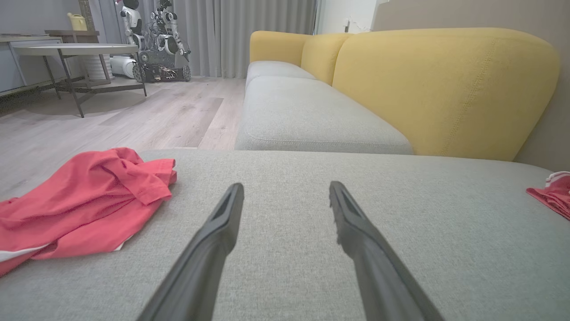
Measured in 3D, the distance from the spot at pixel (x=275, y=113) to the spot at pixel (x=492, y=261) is 63.7 centimeters.
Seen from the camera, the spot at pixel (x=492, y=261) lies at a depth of 23.9 centimeters.
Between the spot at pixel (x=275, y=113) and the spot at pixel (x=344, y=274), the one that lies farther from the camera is the spot at pixel (x=275, y=113).
